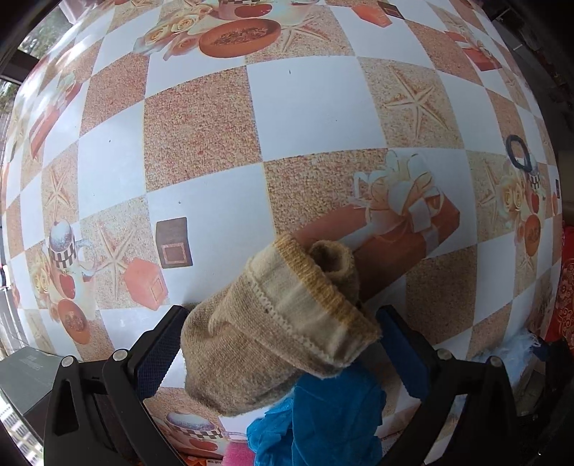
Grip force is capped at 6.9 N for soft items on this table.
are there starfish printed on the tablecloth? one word Yes
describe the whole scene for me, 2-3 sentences A gripper with two dark fingers is over a table covered with a white and brown checked cloth printed with starfish, gift and chocolate motifs. A bunched beige fabric item sits between the fingers, with a bright blue fabric-like item and a bit of pink below it. A small dark ring lies near the right side of the table.
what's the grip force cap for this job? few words 6.9 N
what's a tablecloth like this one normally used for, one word Protection
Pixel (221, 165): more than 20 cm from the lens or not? no
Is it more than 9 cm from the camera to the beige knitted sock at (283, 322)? no
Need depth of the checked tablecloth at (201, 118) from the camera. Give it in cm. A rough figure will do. 10 cm
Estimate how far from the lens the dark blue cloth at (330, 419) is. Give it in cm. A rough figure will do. 7 cm
